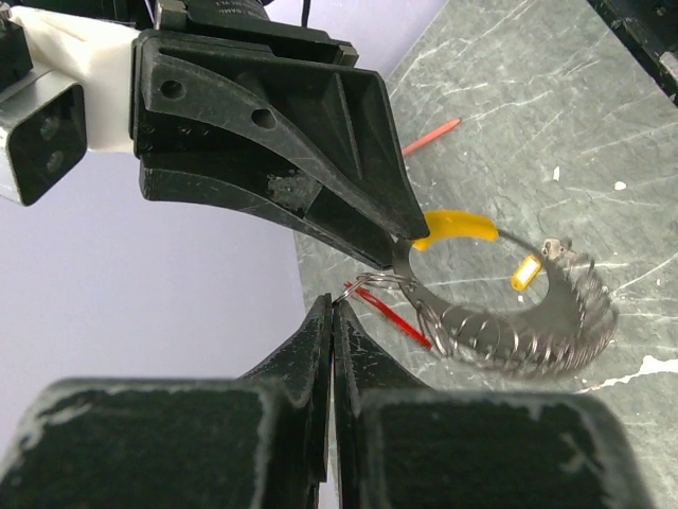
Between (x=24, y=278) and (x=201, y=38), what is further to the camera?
(x=24, y=278)

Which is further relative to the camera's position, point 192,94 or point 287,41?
point 287,41

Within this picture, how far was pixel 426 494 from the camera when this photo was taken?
0.03 meters

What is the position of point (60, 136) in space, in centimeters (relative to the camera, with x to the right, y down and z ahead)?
(-10.9, -4.8, 16.1)

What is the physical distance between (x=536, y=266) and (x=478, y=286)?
0.286 feet

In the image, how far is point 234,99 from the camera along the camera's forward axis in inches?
5.90

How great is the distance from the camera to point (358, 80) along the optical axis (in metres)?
0.19

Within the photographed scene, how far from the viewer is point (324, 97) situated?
0.600 ft

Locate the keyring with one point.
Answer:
(530, 331)

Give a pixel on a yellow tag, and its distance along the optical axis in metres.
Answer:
[456, 225], 0.214 metres

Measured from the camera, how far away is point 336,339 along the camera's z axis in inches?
4.14

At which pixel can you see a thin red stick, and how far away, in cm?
[429,136], 65.2 cm

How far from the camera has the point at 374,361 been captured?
89mm

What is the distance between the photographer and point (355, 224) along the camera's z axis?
0.643ft

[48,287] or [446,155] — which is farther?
[48,287]

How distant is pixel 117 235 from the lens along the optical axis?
2.556ft

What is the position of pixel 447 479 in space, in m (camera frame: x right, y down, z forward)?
(0.008, 0.016, 0.030)

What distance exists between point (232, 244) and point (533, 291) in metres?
0.64

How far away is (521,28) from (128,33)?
0.55 meters

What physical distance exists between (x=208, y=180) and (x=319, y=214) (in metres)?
0.05
